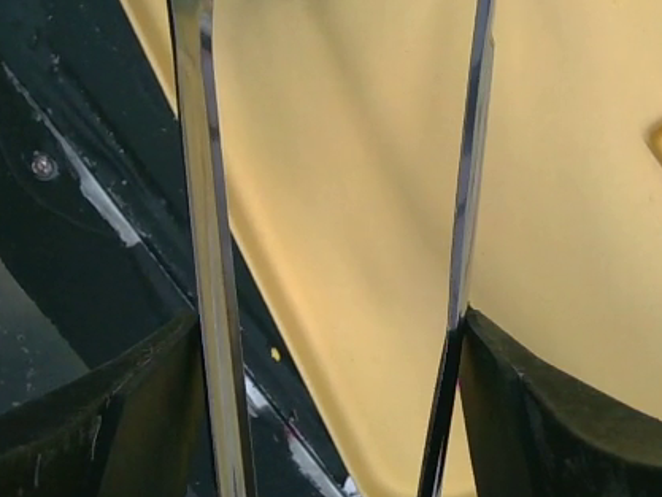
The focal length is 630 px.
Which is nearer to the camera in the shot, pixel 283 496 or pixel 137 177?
pixel 137 177

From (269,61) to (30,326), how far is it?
0.553ft

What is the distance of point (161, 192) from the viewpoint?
274 millimetres

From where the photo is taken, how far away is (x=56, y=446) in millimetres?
75

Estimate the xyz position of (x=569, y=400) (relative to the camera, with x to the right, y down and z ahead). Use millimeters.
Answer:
(34, 22, 87)

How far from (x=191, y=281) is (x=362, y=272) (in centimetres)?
7.7

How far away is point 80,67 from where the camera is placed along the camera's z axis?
26.2 centimetres

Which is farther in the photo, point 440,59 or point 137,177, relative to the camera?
point 137,177

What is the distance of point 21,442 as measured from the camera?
0.247 feet

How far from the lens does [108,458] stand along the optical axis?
3.44 inches

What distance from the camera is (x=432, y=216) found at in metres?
0.26

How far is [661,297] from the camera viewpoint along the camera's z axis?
0.838 ft

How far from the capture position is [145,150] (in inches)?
10.59

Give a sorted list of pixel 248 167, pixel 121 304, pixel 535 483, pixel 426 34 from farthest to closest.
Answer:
pixel 121 304, pixel 248 167, pixel 426 34, pixel 535 483

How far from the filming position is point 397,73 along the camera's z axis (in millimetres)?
244

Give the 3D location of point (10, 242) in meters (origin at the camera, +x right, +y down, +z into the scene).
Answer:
(-0.145, -0.003, 0.287)

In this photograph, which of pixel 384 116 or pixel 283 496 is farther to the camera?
pixel 283 496

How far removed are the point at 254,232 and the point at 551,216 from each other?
125 mm

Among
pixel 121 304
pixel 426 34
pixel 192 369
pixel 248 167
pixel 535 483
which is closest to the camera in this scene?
pixel 535 483

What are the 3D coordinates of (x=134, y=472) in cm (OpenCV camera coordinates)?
(-3.0, 3.4, 9.7)

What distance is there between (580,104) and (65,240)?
0.744 feet

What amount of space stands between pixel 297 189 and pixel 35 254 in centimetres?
12.5

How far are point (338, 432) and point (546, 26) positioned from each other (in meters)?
0.19
